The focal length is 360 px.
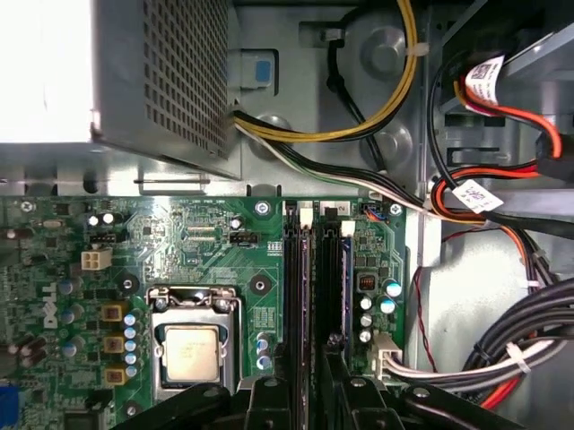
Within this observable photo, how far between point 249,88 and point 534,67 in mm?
136

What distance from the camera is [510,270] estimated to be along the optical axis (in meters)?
0.212

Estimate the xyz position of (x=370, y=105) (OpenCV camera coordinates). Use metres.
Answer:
(0.048, -0.065, 0.201)

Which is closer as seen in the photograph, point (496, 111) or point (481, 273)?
point (496, 111)

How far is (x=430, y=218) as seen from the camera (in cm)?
19.8

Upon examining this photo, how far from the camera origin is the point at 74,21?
0.173ft

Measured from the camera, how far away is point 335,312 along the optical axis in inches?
7.12

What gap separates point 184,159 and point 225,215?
0.318 ft

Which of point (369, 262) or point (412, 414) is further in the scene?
point (369, 262)

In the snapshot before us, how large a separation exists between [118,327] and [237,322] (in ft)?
0.221

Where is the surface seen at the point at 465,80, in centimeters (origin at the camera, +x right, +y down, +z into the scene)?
(7.4, -5.7, 14.5)

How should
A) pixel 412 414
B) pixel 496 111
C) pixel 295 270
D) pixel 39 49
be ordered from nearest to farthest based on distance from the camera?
pixel 39 49 < pixel 412 414 < pixel 496 111 < pixel 295 270

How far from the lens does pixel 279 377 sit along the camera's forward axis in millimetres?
118

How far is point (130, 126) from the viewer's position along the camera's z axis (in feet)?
0.216

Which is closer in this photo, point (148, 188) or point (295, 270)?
point (295, 270)

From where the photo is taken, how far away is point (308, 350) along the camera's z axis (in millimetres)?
177

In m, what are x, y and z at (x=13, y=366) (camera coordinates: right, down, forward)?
(-0.158, 0.085, 0.203)

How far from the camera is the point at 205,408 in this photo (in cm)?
9.7

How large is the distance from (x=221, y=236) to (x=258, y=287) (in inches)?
1.37

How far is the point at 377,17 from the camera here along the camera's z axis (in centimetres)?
19.7

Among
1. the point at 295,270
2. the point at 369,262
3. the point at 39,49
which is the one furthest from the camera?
the point at 369,262

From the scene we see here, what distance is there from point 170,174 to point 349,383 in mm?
143

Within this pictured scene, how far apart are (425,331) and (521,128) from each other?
0.419 feet
